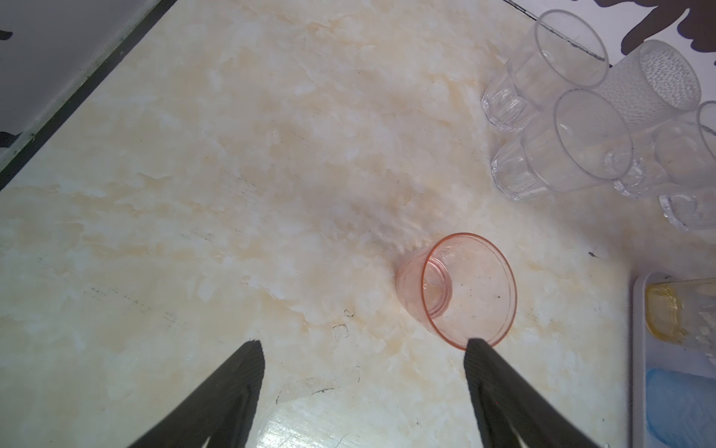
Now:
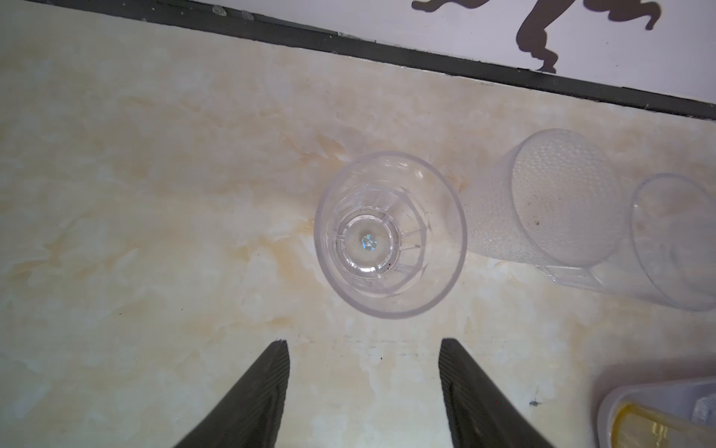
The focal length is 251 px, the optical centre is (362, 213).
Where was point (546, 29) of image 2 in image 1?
[643, 42]
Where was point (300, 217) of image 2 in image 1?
[467, 76]
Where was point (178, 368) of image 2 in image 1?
[382, 117]
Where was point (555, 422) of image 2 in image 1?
[604, 274]
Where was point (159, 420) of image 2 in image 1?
[366, 137]
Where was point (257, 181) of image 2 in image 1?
[446, 46]
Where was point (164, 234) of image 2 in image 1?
[390, 47]
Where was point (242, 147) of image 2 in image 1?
[442, 25]
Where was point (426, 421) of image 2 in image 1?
[519, 226]
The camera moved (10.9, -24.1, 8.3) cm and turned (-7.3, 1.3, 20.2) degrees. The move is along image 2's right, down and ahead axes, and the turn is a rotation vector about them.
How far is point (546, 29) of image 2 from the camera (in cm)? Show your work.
Match in image 1: (643, 42)
Lens distortion: small, but non-square pixels can throw off triangulation
Estimated depth ≈ 26.5 cm
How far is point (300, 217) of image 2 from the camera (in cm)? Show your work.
Match in image 1: (467, 76)
Lens distortion: small, but non-square pixels can throw off triangulation
Estimated depth ≈ 21.5 cm
